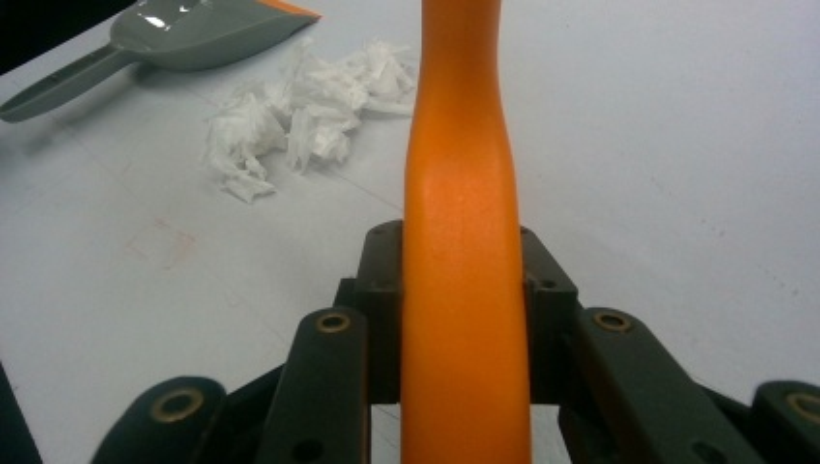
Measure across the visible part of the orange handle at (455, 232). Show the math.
Actual size ≈ 2.2 cm
Opposite edges: (405, 234), (519, 230)
Size in pixels = sqrt((519 - 405)^2 + (234 - 230)^2) = 114 px
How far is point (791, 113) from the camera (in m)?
0.225
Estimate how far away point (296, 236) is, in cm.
24.1
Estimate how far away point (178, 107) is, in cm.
34.5
